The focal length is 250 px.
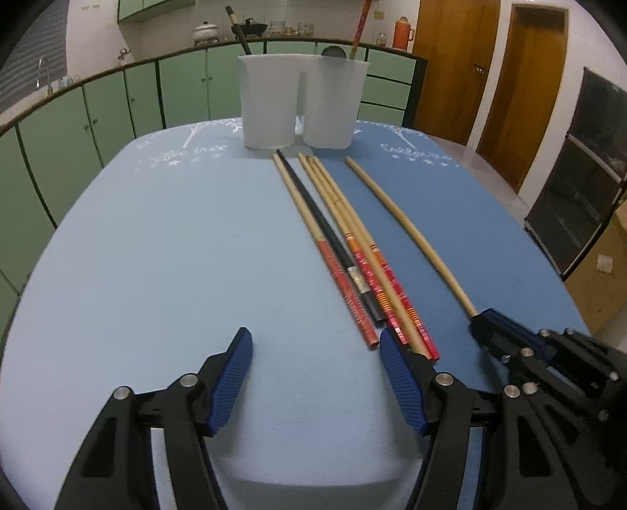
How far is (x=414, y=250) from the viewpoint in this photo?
0.179 meters

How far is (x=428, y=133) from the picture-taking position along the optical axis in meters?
2.217

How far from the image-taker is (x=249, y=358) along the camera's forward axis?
0.110 m

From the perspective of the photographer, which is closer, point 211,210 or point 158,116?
point 211,210

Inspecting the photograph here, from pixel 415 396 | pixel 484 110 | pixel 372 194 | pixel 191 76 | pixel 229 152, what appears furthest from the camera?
pixel 484 110

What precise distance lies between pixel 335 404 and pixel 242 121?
303 millimetres

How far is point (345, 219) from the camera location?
0.621 ft

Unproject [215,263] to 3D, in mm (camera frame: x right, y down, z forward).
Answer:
(-65, 5, 155)

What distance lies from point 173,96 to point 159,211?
2122mm

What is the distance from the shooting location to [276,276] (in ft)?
0.497

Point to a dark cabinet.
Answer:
[590, 173]

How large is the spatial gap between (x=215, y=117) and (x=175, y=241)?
2.040 metres

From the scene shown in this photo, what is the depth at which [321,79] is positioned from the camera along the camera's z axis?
0.747ft

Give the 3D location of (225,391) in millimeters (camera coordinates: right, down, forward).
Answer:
(-33, 49, 76)

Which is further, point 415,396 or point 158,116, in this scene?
point 158,116

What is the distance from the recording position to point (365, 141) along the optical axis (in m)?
0.332

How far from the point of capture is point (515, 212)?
4.354 ft

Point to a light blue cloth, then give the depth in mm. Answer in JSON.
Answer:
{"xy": [153, 254], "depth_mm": 156}

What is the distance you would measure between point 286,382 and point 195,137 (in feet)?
1.161
